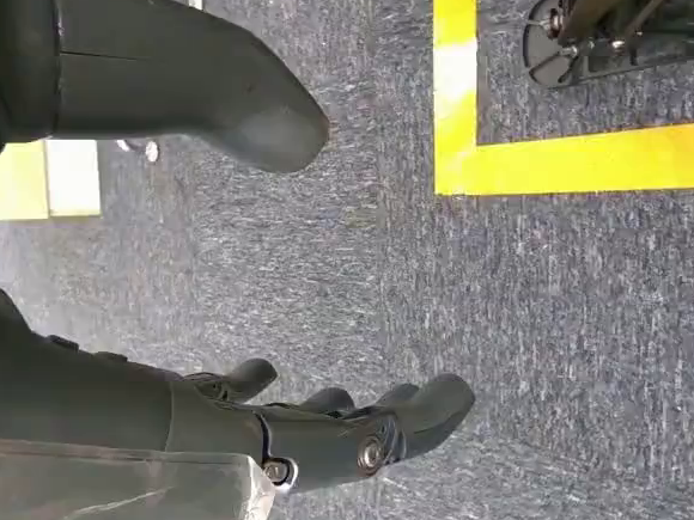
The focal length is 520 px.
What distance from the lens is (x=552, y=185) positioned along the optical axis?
0.617 m

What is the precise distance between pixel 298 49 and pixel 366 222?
31.8 cm

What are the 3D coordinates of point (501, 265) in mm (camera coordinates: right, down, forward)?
(198, 8, 670)

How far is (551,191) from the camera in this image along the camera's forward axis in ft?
2.031

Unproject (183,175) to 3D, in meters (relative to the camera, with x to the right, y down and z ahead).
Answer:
(-0.363, -0.188, 1.139)

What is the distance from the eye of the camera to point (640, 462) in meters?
0.584

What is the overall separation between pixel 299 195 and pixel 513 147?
1.268 feet

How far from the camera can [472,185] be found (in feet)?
2.248

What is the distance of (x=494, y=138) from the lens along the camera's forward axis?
659 mm

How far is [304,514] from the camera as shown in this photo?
3.245ft

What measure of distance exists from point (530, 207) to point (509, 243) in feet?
0.171

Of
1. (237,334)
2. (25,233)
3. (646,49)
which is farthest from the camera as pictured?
(25,233)

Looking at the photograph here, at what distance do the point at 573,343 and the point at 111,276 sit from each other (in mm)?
1238

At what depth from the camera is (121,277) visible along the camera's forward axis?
1.397m

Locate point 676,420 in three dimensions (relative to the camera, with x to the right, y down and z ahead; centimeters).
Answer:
(35.1, 17.1, 55.6)

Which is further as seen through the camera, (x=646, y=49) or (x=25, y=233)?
(x=25, y=233)

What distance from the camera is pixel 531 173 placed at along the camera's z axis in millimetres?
632

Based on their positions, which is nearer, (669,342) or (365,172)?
(669,342)

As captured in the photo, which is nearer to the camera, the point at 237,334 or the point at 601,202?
the point at 601,202

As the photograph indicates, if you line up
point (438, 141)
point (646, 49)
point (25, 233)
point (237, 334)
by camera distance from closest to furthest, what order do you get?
point (646, 49), point (438, 141), point (237, 334), point (25, 233)

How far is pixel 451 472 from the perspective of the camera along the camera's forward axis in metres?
0.755

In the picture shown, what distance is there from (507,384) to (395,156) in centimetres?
35.4

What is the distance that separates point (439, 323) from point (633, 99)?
1.188 ft
